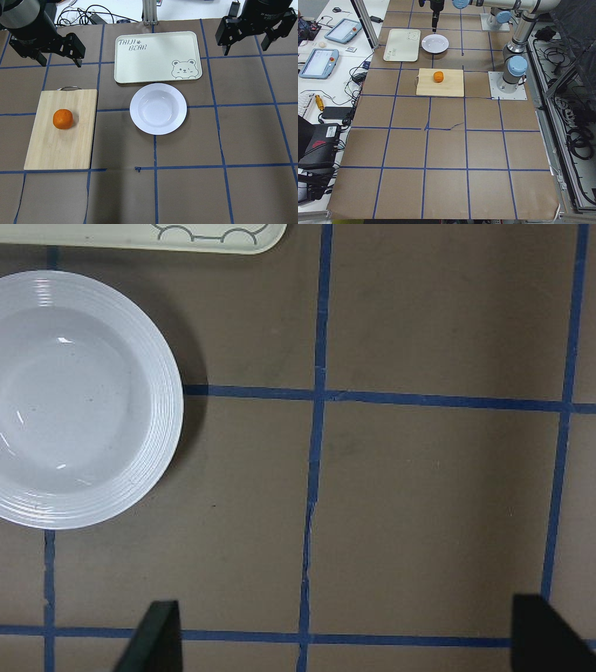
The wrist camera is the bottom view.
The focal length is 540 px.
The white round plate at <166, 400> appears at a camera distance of 47.1 cm.
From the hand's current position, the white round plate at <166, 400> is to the left.
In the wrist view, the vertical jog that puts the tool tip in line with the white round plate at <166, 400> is 4.0 cm up.
